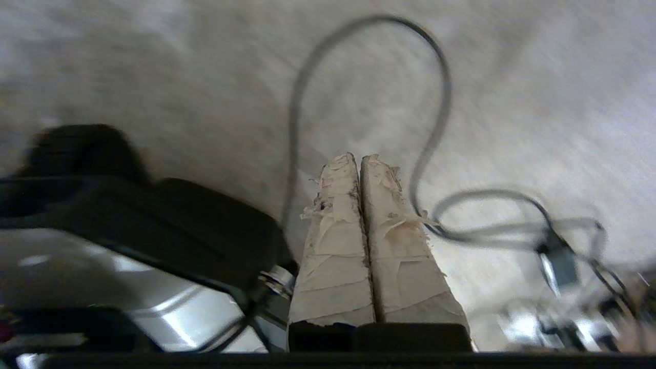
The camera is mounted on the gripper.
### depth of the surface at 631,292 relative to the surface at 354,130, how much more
Depth difference is 8 inches.

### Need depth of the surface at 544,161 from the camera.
I'd estimate 19 inches.

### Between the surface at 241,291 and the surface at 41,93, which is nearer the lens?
The surface at 241,291 is nearer.

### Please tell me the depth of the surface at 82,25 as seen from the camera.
About 15 inches.

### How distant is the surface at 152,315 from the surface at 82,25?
It comes to 14 inches.

